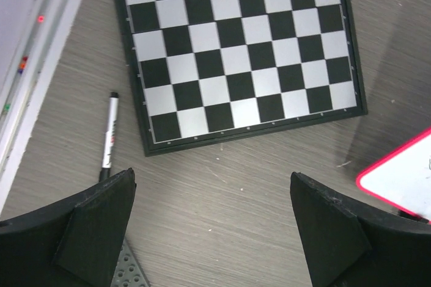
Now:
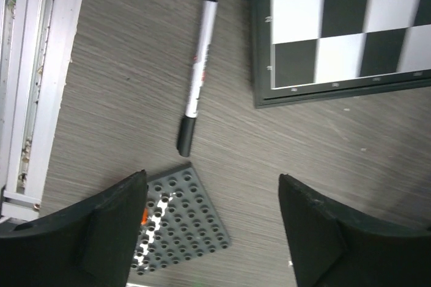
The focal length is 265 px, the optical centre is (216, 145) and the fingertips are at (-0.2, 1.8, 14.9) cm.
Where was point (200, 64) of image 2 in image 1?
[109, 132]
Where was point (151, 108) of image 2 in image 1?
[80, 165]
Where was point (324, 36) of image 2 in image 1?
[179, 109]
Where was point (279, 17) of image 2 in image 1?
[150, 101]
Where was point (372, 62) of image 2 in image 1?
[215, 123]
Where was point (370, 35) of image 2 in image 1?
[207, 107]
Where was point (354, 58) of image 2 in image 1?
[203, 121]
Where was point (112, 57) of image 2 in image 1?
[56, 132]
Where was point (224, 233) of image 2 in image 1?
[144, 280]
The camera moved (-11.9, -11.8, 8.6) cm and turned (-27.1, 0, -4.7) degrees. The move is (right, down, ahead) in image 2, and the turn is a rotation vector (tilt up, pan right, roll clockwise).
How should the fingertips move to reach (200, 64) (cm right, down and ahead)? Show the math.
Match in image 1: (109, 132)
Lens distortion: small
Without the rotation = (109, 132) rotated by (27.1, 0, 4.7) degrees = (99, -18)
Disparity in x = 99 − 200 = -101 px
Pixels from centre = 99 − 216 = -117 px
Depth = (focal length × move right − pixels from centre × move ahead) ÷ disparity = (265 × (-11.9) − (-117) × 8.6) ÷ (-101) = (-3153.5 − (-1006.2)) ÷ (-101) = -2147.3 ÷ (-101) = 21.3 cm
Right of the camera = (x − centre x) × depth ÷ focal length = (200 − 216) × 21.3 ÷ 265 = -1.3 cm
Down from the camera = (y − centre y) × depth ÷ focal length = (64 − 145) × 21.3 ÷ 265 = -6.5 cm
From the fingertips = (right, down, depth) − fingertips = (-1.3, -6.5, 21.3) − (-0.2, 1.8, 14.9) = (-1.1, -8.3, 6.4) cm
If I closed now, would that point be between the fingertips? no
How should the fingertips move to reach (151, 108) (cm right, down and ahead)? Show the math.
Match in image 1: (80, 165)
Lens distortion: small
Without the rotation = (80, 165) rotated by (27.1, 0, 4.7) degrees = (72, 21)
Disparity in y = 21 − 108 = -87 px
Pixels from centre = 21 − 145 = -124 px
Depth = (focal length × move down − pixels from centre × move ahead) ÷ disparity = (265 × (-11.8) − (-124) × 8.6) ÷ (-87) = (-3127 − (-1066.4)) ÷ (-87) = -2060.6 ÷ (-87) = 23.7 cm
Right of the camera = (x − centre x) × depth ÷ focal length = (151 − 216) × 23.7 ÷ 265 = -5.8 cm
Down from the camera = (y − centre y) × depth ÷ focal length = (108 − 145) × 23.7 ÷ 265 = -3.3 cm
From the fingertips = (right, down, depth) − fingertips = (-5.8, -3.3, 23.7) − (-0.2, 1.8, 14.9) = (-5.6, -5.1, 8.8) cm
If I closed now, would that point be between the fingertips? no
